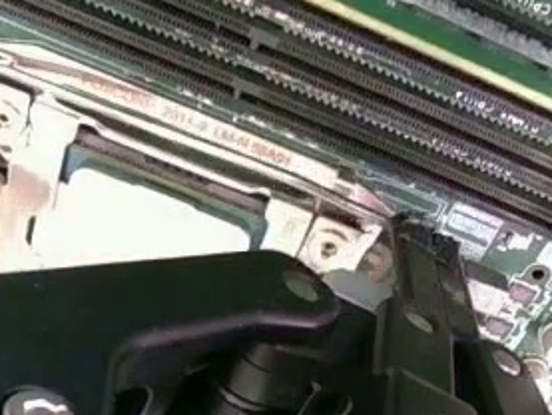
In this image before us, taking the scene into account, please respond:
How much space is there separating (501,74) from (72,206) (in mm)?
94

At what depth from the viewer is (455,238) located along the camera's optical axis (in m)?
0.167

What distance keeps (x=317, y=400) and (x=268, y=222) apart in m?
0.061

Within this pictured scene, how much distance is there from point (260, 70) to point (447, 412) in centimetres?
8.3

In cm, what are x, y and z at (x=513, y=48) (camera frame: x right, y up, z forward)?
(3.7, 2.4, 12.3)

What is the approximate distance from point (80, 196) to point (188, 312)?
0.075 m

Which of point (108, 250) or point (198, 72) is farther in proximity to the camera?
point (108, 250)

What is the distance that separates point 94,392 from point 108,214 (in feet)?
0.300

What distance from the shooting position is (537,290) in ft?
0.556

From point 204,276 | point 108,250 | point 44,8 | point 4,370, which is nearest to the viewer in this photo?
point 4,370

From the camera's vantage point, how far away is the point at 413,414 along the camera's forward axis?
0.090 metres

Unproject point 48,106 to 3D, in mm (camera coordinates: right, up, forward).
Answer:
(-43, 19, 160)

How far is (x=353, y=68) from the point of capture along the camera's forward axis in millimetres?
148

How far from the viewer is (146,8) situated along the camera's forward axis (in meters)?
0.149

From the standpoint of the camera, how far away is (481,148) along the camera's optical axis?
150 millimetres

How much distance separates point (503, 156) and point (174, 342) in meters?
0.082

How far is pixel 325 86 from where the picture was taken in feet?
0.497

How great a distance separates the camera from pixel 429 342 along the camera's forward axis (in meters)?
0.119

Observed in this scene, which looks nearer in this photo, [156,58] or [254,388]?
[254,388]

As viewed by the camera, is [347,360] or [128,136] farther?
[128,136]

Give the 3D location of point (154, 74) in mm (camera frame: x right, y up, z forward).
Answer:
(-23, 25, 158)

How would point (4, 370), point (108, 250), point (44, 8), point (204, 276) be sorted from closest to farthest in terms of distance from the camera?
point (4, 370), point (204, 276), point (44, 8), point (108, 250)

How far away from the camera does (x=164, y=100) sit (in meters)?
0.159
